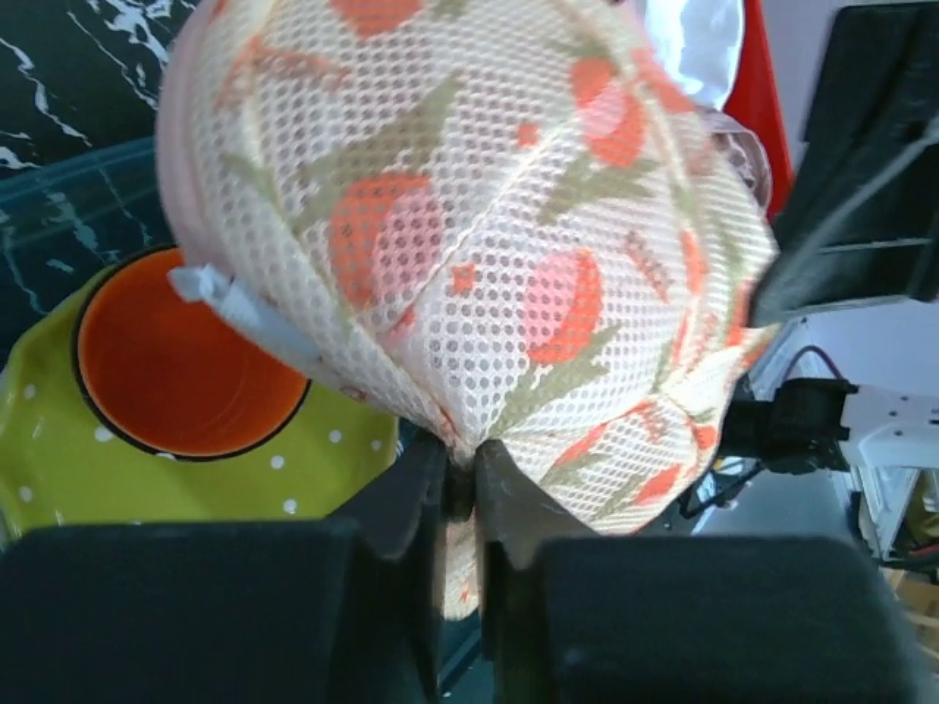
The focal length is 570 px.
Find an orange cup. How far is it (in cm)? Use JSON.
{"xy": [178, 385], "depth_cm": 28.9}
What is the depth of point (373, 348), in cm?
10.6
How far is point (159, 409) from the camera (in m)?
0.28
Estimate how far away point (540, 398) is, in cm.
12.2
